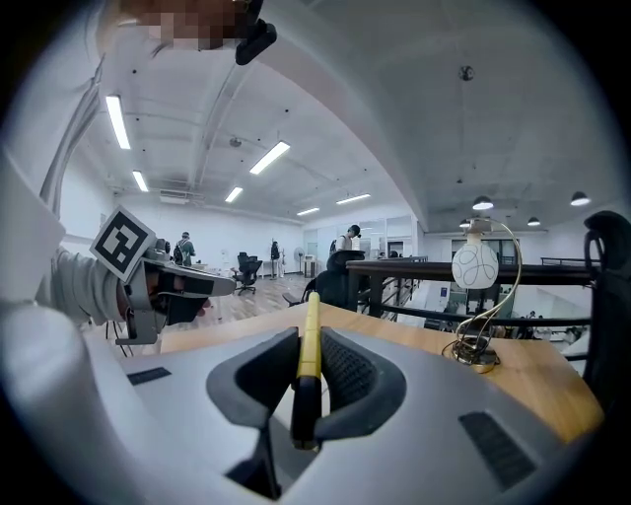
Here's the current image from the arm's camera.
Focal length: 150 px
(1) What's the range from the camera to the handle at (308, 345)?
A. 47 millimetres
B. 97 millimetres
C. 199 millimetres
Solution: B
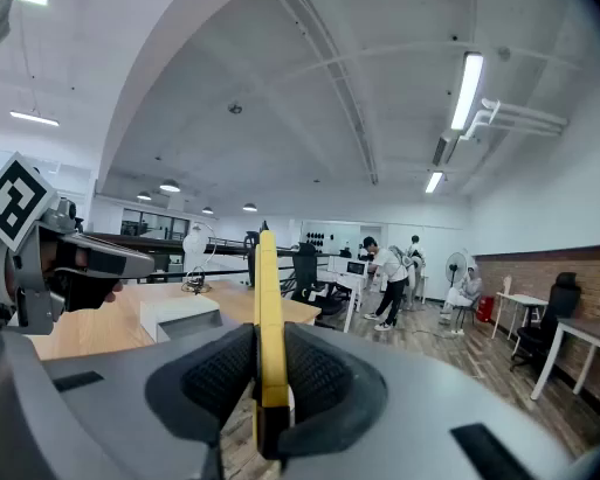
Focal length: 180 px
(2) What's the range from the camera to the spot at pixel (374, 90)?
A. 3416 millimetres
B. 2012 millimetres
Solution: B
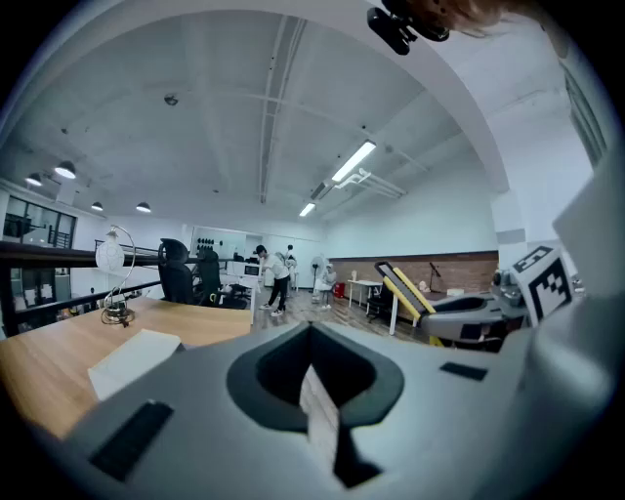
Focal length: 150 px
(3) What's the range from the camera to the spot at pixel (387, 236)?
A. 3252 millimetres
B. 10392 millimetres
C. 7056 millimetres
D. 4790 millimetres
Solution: A
